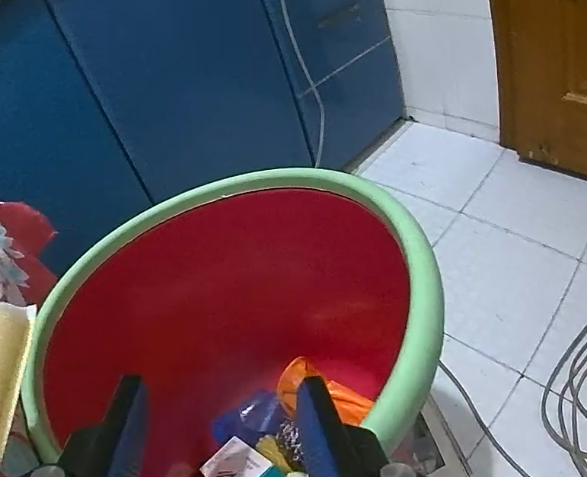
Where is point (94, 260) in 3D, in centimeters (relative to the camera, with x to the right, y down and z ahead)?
(-13.9, 1.4, 30.7)

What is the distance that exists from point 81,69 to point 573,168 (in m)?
1.021

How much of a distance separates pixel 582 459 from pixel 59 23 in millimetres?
1006

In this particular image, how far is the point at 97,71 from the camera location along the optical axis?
0.641 m

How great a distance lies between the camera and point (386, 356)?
0.363m

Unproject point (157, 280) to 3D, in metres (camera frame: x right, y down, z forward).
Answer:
(-0.104, 0.032, 0.346)

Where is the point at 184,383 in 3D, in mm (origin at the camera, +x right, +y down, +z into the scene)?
(-96, 130, 397)

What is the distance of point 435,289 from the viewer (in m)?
0.205

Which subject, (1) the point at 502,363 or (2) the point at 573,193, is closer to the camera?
(1) the point at 502,363

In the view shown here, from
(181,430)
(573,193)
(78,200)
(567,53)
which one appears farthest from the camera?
(573,193)

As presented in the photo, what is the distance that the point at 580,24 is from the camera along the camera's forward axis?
717mm

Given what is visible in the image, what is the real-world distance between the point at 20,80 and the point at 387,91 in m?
0.896

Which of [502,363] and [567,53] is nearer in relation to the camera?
[502,363]

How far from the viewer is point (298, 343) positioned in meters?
0.419

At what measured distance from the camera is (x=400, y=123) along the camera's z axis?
1.285 metres

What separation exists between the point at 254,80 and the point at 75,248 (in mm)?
456

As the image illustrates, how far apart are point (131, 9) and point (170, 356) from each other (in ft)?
1.816

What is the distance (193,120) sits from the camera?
800mm

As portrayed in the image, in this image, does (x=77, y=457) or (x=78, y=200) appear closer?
(x=77, y=457)

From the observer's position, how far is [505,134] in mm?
1065

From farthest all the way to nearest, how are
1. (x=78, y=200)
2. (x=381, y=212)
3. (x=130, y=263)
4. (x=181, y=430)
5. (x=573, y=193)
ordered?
(x=573, y=193) → (x=78, y=200) → (x=181, y=430) → (x=130, y=263) → (x=381, y=212)

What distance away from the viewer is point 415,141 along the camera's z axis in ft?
4.015

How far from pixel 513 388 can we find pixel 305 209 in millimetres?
565
